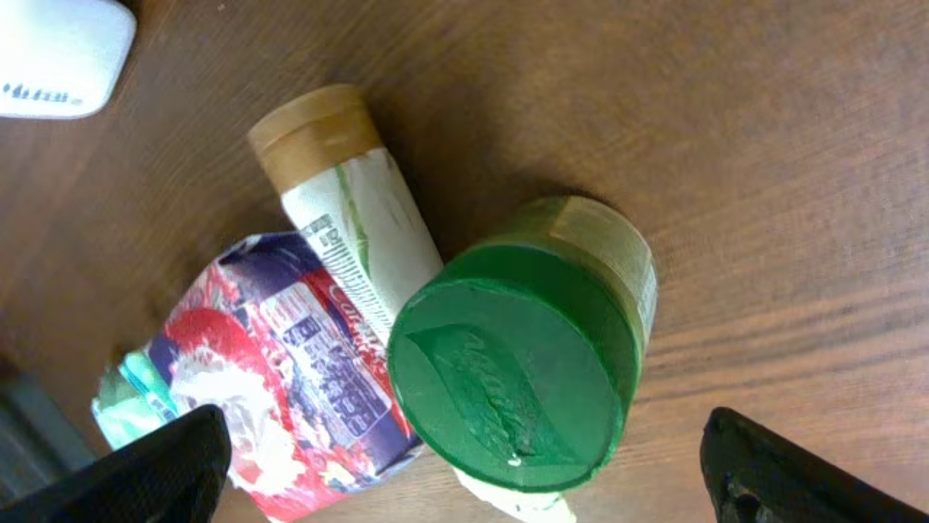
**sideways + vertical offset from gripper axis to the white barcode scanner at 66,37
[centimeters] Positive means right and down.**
(-19, -8)

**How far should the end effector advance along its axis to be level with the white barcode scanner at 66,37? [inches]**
7

